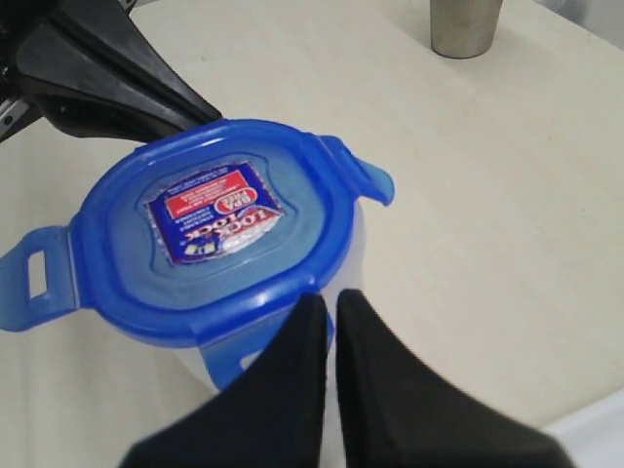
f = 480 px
[request] I'd like to know which is nearer the camera: the spot at pixel (364,19) or the spot at pixel (464,365).
[reply] the spot at pixel (464,365)
[request] Depth-wise, the spot at pixel (110,417) or the spot at pixel (283,208): which comes first?
[reply] the spot at pixel (283,208)
[request] I'm trying to figure out if the spot at pixel (35,44) or the spot at pixel (335,434) is closer to the camera. Which?
[reply] the spot at pixel (35,44)
[request] Please estimate how far the spot at pixel (35,44) lies from the spot at pixel (464,365). (Unit: millimetres)
[reply] around 272 mm
[request] how far the spot at pixel (292,428) from the spot at pixel (110,417)
(Unit: millimetres)
[reply] around 285 mm
[request] Estimate the distance that separates the spot at pixel (335,434) and the spot at pixel (283,208). (Unit: millimetres)
[reply] around 182 mm
[request] Tell me how far into the scene the spot at pixel (292,428) sits, measured from the camera. (Unit: millimetres)
[reply] around 59 mm
